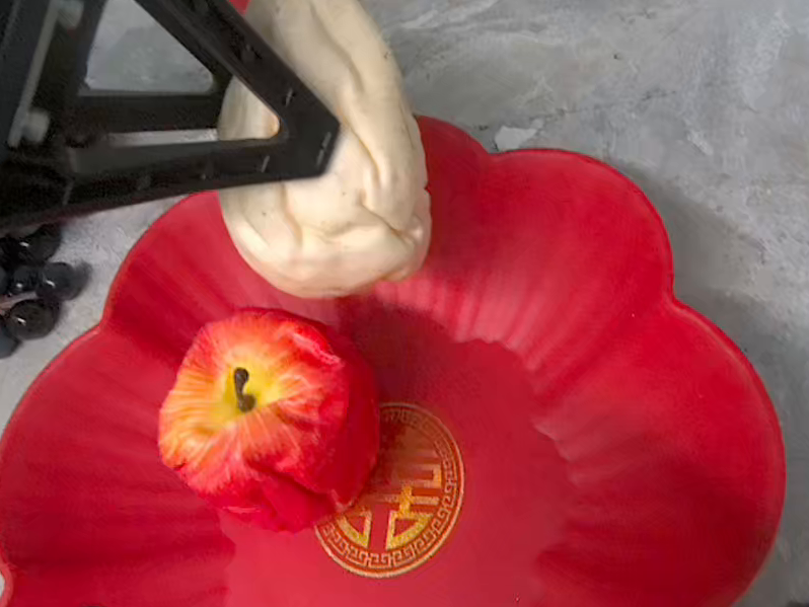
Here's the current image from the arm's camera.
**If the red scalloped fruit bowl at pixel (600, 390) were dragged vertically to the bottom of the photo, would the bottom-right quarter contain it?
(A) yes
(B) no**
(A) yes

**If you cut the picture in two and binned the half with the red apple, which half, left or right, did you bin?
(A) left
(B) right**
(A) left

